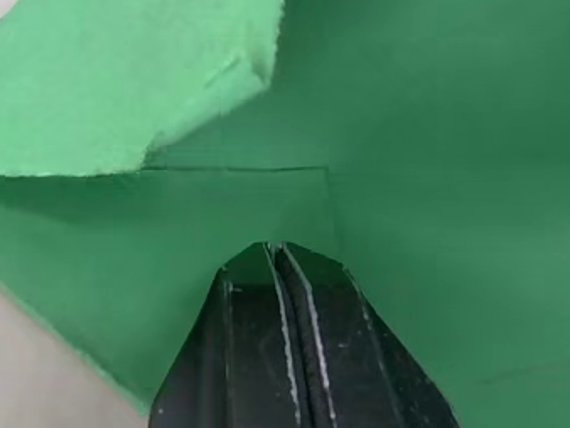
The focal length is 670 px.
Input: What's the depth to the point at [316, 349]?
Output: That's 6.7 centimeters.
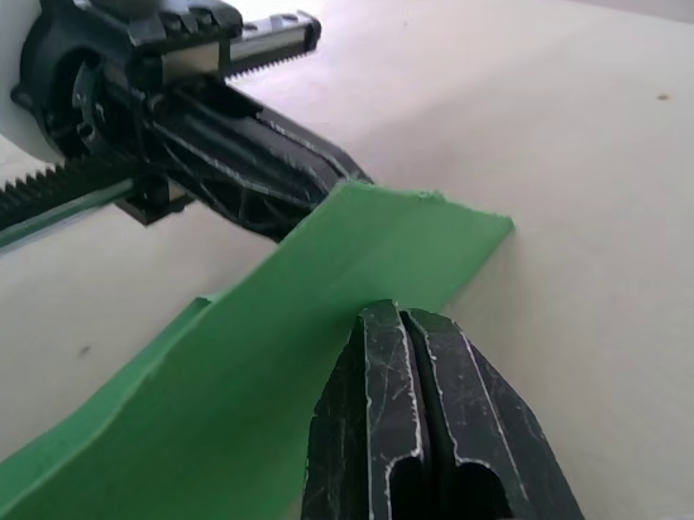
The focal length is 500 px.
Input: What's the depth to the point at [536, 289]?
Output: That's 12.7 centimeters.
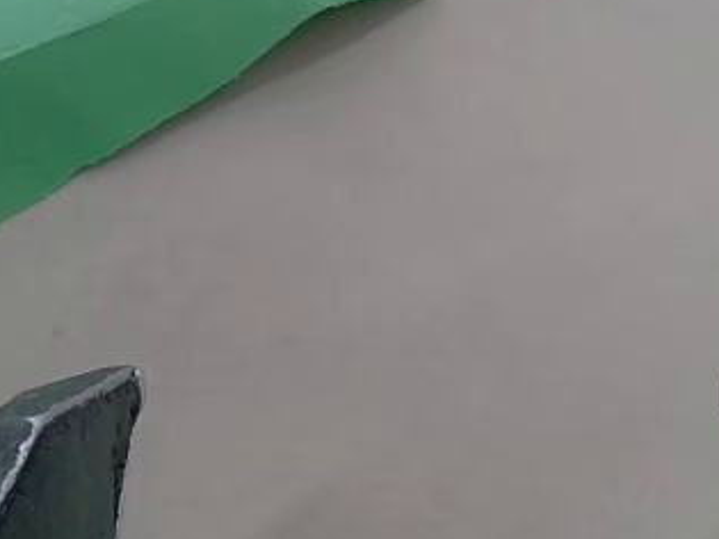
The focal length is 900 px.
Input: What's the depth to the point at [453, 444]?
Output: That's 14.4 centimeters.
